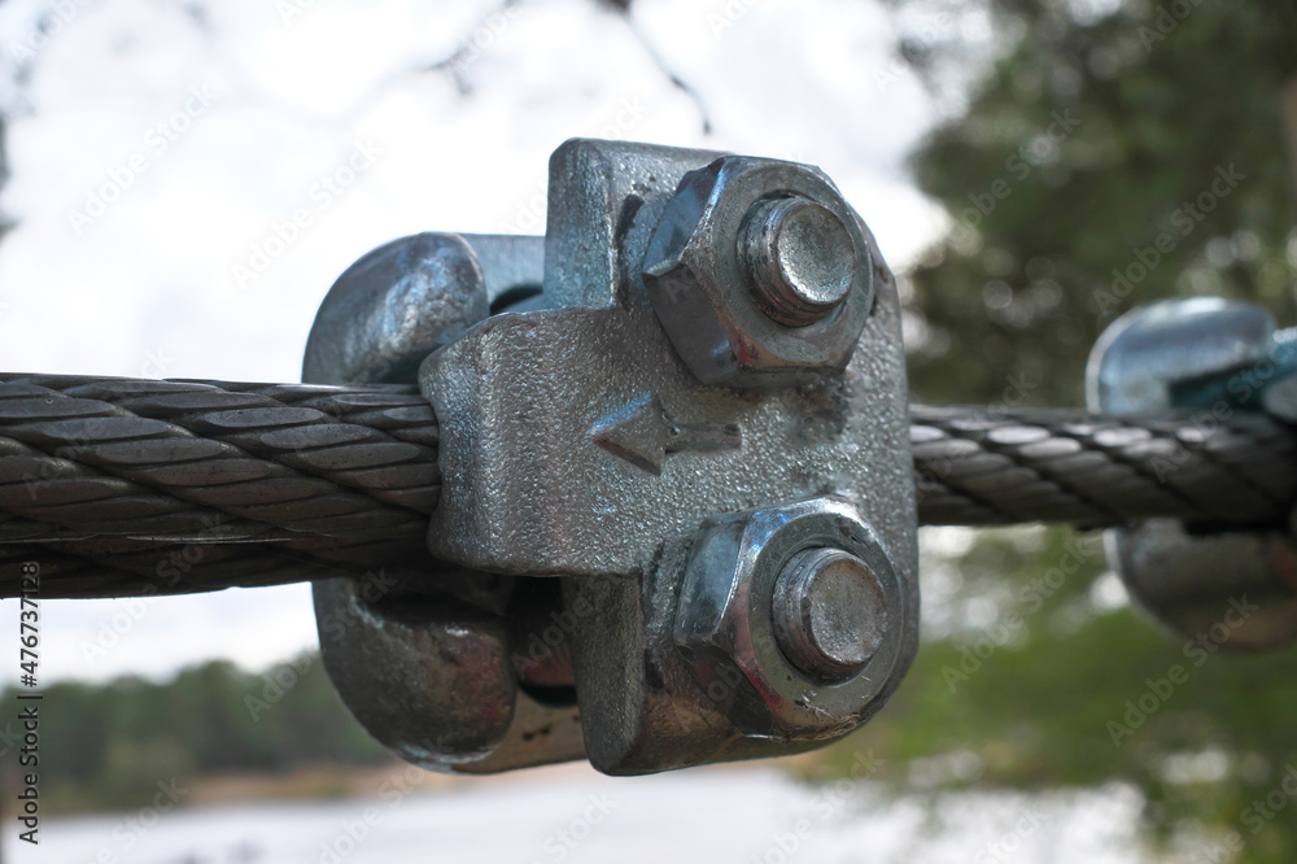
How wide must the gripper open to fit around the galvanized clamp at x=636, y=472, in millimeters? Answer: Roughly 67mm.
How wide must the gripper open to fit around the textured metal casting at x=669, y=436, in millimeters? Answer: Roughly 53mm.
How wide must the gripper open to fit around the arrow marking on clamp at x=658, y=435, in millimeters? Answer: Roughly 8mm.
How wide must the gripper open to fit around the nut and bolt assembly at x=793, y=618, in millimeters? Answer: Roughly 23mm.
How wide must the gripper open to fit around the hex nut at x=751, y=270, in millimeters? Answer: Roughly 23mm.
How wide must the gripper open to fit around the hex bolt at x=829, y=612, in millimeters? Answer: Roughly 13mm.
